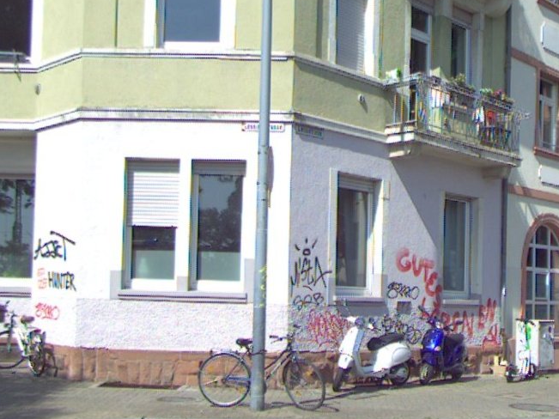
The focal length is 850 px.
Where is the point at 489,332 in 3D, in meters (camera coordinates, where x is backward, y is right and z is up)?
(-17.46, 4.43, -2.49)

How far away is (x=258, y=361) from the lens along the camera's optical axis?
10.8 metres

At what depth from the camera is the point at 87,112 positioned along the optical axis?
13746 millimetres

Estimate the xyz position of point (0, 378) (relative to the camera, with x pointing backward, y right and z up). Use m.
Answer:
(-12.75, -4.17, -2.44)

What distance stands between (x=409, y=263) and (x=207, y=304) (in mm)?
4258

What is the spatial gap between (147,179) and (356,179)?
3676 millimetres

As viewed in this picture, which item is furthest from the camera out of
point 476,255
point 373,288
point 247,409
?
point 476,255

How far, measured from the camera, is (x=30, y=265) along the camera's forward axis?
14609 millimetres

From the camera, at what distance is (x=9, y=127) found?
15.3 m

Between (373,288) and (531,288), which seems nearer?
(373,288)

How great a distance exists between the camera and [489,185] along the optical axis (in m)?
17.7

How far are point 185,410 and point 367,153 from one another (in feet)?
20.9

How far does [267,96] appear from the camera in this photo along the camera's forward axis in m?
13.5

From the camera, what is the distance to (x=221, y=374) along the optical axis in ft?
36.3

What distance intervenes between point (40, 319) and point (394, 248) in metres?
6.25

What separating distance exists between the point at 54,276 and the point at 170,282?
6.66ft

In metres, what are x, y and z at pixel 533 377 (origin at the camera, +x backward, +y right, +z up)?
(-15.31, 4.72, -2.99)

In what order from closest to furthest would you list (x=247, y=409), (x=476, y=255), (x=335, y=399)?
(x=247, y=409)
(x=335, y=399)
(x=476, y=255)

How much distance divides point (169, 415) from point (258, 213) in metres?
2.72

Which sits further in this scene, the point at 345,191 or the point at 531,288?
the point at 531,288

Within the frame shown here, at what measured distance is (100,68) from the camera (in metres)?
13.8

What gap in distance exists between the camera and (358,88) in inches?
583

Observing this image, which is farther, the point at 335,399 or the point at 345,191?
the point at 345,191
